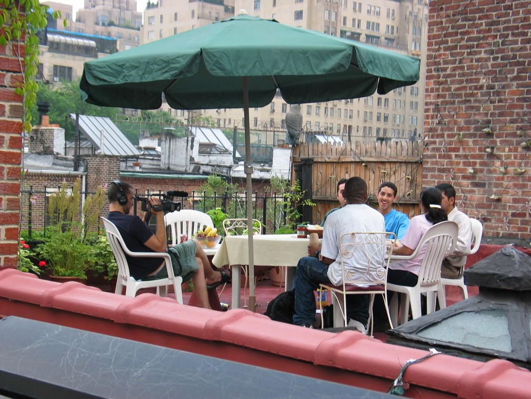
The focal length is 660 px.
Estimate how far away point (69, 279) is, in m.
6.633
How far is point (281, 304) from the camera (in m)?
5.699
